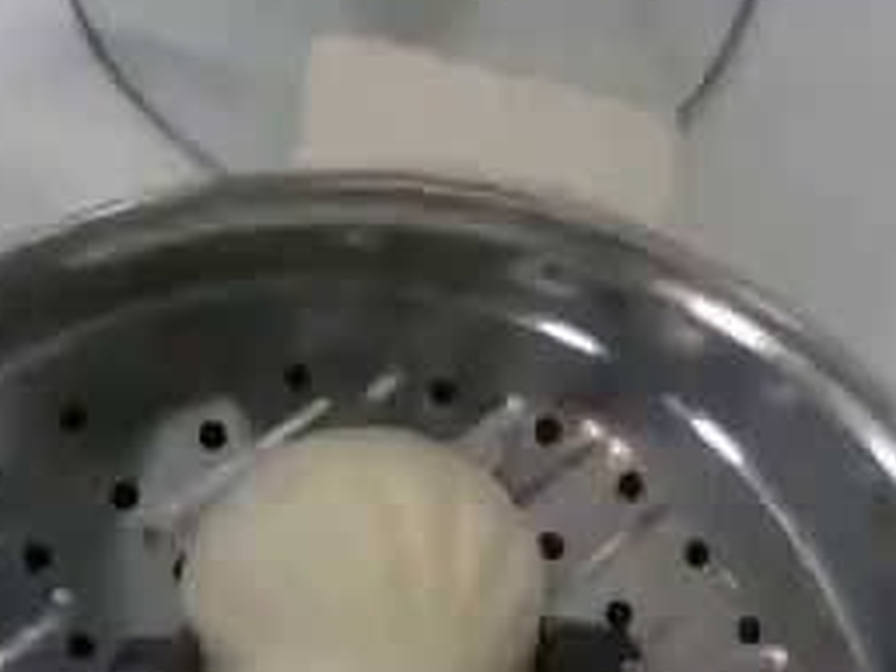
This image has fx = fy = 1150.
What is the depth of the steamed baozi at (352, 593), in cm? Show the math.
Actual size ≈ 6.2 cm
Opposite edges: (183, 597), (544, 589)
Apparent size = √((544 - 183)² + (597 - 589)²) = 361 px
Distance from the camera = focal length × actual size / apparent size = 1150 × 6.2 / 361 = 19.8 cm
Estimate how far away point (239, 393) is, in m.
0.273
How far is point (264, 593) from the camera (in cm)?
18.7
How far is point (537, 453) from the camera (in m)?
0.277
